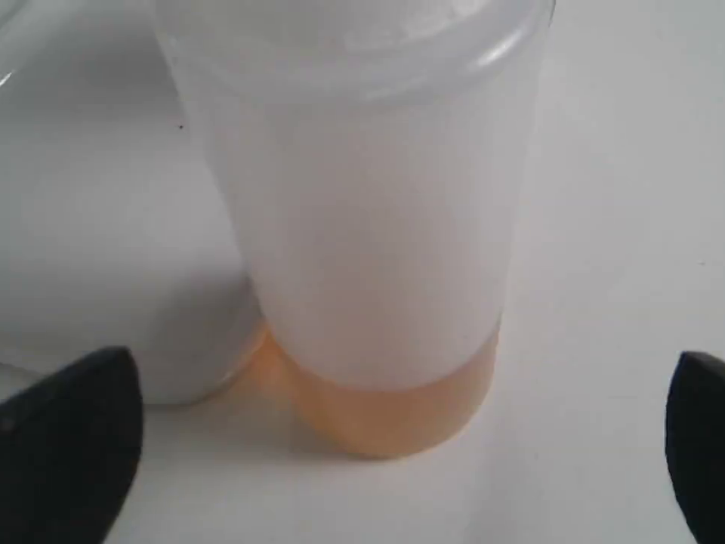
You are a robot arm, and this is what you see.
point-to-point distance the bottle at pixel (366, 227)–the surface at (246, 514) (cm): 12.1
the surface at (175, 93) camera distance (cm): 31.8
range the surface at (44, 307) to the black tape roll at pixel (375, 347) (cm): Not visible.
